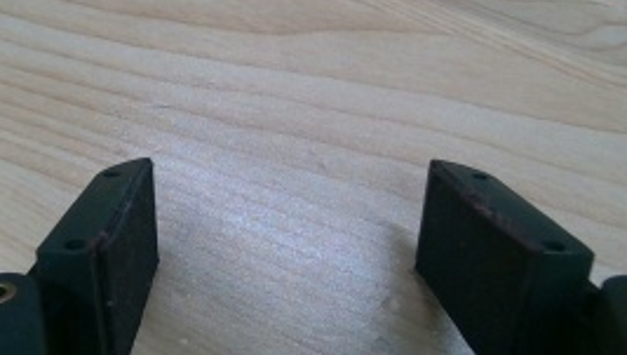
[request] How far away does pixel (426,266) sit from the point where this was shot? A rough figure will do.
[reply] about 0.11 metres
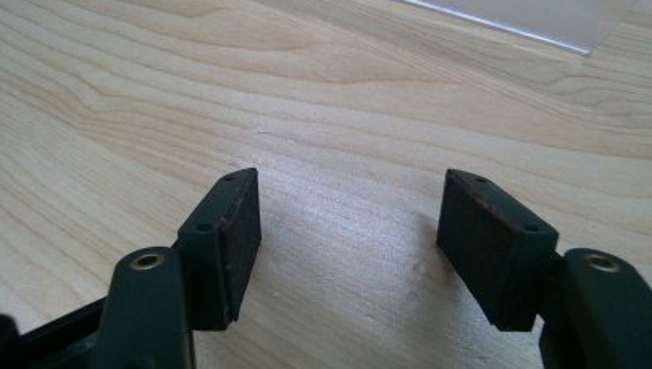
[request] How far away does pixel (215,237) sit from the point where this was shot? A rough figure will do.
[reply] about 0.07 metres
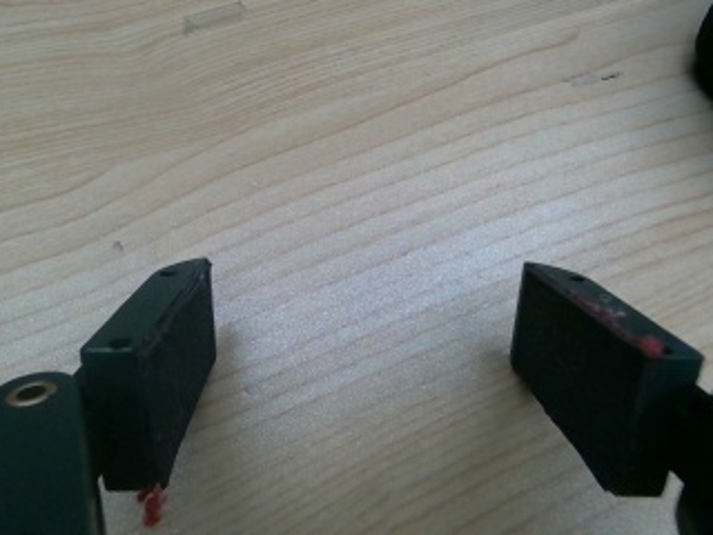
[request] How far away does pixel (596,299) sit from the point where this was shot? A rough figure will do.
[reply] about 0.08 metres
